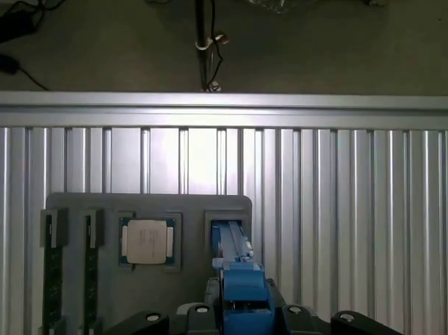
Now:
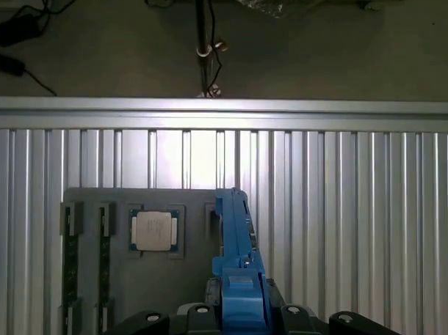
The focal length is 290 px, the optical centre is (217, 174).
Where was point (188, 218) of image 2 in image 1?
[185, 227]
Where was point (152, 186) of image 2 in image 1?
[145, 191]
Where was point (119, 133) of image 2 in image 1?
[108, 132]
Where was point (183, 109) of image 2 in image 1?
[179, 105]
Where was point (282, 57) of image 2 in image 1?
[284, 54]
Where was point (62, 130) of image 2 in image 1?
[45, 128]
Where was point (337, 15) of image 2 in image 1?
[340, 11]
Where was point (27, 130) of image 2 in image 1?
[5, 128]
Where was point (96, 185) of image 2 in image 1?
[83, 190]
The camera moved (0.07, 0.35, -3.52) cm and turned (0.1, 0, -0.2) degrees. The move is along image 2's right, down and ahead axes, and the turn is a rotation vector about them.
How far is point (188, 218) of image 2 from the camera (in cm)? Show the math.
Match in image 1: (185, 227)
Lens distortion: small
With the camera's turn undone = (185, 227) rotated by (-0.1, 0, 0.2) degrees = (185, 227)
Shift in y = 227 - 218 = 9 px, too small to triangulate
Estimated depth: about 32.1 cm
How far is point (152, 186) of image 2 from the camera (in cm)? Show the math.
Match in image 1: (145, 191)
Lens distortion: small
With the camera's turn undone = (145, 191) rotated by (-0.1, 0, 0.2) degrees = (145, 191)
Shift in x = 145 - 152 = -7 px, too small to triangulate
Estimated depth: about 33.2 cm
